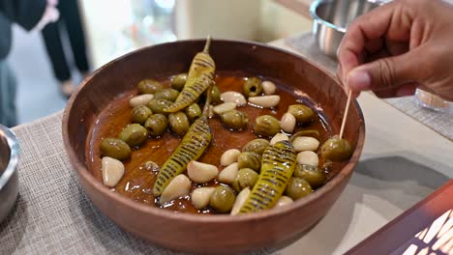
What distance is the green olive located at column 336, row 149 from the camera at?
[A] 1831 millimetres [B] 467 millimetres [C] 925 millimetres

[B] 467 millimetres

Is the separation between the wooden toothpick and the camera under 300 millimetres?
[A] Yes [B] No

[B] No

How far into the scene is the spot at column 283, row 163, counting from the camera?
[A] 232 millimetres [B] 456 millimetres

[B] 456 millimetres

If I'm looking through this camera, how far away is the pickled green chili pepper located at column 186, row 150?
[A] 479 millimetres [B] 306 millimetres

[A] 479 millimetres

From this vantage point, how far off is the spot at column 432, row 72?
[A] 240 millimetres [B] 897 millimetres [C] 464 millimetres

[C] 464 millimetres

